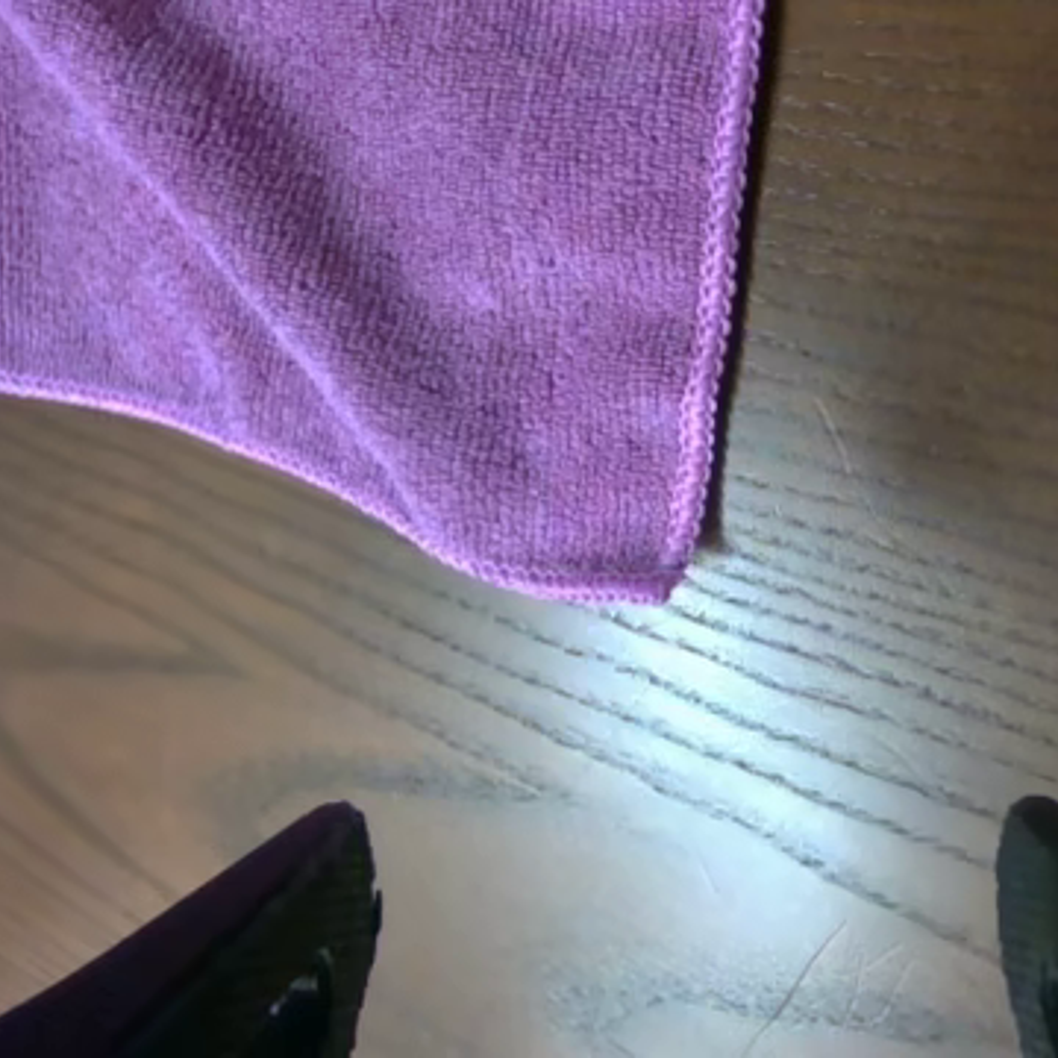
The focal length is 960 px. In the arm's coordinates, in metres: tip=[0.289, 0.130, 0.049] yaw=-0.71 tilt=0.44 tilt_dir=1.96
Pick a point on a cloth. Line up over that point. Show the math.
Cloth: pixel (318, 230)
Going straight down, the gripper lands at: (827, 663)
Offset right in the picture: about -0.087 m
Offset up in the picture: about 0.066 m
Picture right, in the arm's axes = (cos(yaw), sin(yaw)) = (cos(-0.71), sin(-0.71)) = (0.758, -0.652)
Picture up, in the arm's axes = (-sin(yaw), cos(yaw)) = (0.652, 0.758)
Move = offset right * picture right + offset up * picture up = -0.087 * (0.758, -0.652) + 0.066 * (0.652, 0.758) = (-0.023, 0.107) m
New position = tip + move = (0.289, 0.130) + (-0.023, 0.107) = (0.266, 0.237) m
Length of the move = sqrt((-0.023)^2 + 0.107^2) = 0.109 m
Lined up to begin with (within 0.02 m)? 0.109 >= 0.02, so no
